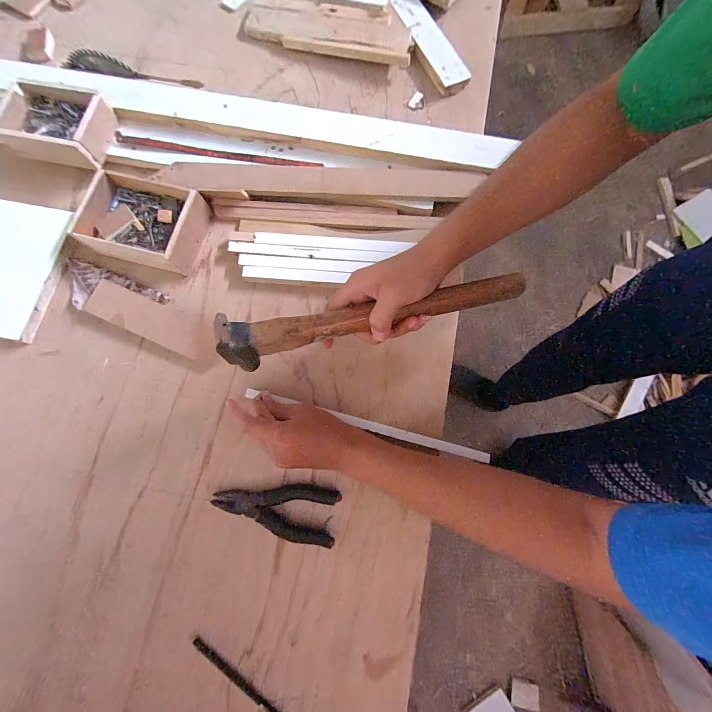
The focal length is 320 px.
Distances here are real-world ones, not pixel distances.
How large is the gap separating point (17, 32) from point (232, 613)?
977 millimetres

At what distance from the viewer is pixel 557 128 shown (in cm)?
30.7

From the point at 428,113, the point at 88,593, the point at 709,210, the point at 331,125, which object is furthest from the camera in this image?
the point at 709,210

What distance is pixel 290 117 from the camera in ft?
1.468

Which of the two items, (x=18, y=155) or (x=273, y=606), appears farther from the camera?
(x=18, y=155)

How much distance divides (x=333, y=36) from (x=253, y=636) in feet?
2.737

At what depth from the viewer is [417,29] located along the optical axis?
50.5cm

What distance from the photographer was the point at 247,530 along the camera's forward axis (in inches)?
14.50

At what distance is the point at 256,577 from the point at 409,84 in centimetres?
72.4

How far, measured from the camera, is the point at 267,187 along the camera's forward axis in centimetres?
44.4

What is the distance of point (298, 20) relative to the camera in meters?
0.501

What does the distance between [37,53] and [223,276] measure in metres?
0.534

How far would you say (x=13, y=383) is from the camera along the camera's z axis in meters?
0.402

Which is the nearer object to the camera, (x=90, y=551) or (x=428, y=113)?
(x=90, y=551)

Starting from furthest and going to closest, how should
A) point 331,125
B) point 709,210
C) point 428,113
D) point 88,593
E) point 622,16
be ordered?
point 622,16
point 709,210
point 428,113
point 331,125
point 88,593

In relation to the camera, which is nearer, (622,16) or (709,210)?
(709,210)

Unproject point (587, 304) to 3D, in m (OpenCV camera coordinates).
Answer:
(0.874, -0.197, 1.206)

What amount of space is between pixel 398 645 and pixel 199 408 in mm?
352

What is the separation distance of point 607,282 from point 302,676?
147.1cm

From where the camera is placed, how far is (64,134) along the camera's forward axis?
44.1cm

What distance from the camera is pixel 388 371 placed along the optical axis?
1.397 feet

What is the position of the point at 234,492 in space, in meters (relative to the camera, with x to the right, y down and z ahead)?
(-0.144, 0.160, 0.373)

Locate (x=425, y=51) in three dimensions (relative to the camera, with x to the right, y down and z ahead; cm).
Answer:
(10.9, -48.5, 49.9)
